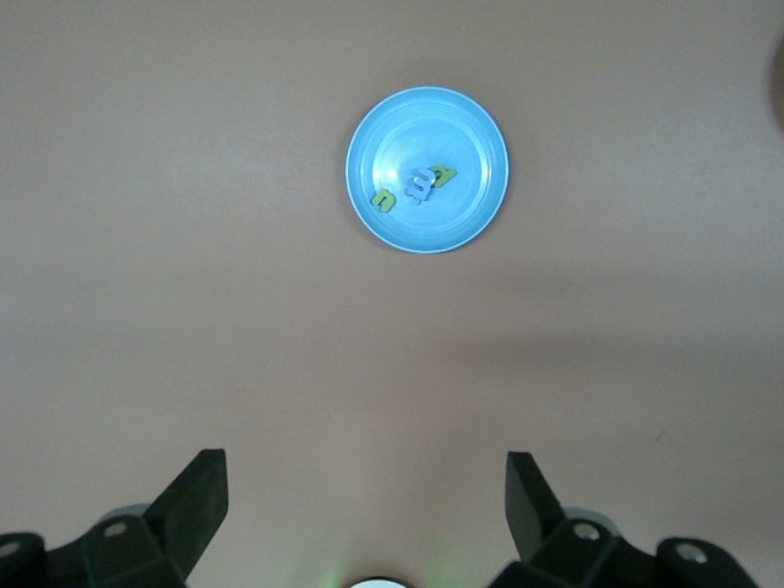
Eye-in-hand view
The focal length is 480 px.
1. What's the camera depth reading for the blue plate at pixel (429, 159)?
Roughly 599 millimeters.
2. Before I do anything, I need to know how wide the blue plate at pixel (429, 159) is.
Maybe 200 millimeters.
